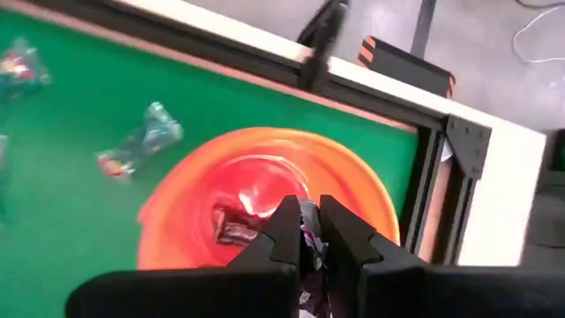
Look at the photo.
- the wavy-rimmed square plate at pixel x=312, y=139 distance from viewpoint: not visible
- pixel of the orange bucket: x=177, y=194
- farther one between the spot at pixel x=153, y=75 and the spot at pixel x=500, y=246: the spot at pixel x=500, y=246
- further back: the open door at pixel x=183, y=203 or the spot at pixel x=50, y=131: not in this picture
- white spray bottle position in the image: not visible
